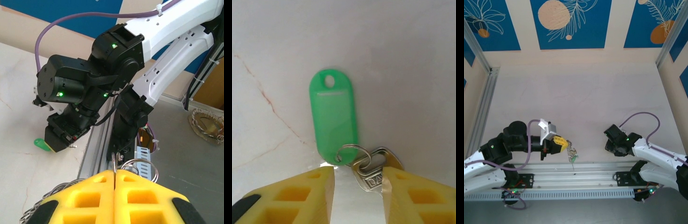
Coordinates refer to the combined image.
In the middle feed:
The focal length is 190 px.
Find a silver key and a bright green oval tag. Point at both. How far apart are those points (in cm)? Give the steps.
Silver key: pixel (372, 176), depth: about 9.7 cm
Bright green oval tag: pixel (333, 119), depth: about 9.2 cm
Offset across the image: about 3.5 cm
Depth offset = 9.7 - 9.2 = 0.5 cm
Total distance = sqrt(offset across the image^2 + depth offset^2) = sqrt(3.5^2 + 0.5^2) = 3.5 cm
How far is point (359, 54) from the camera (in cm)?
8.4
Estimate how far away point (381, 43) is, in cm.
8.1
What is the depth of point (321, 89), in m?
0.090
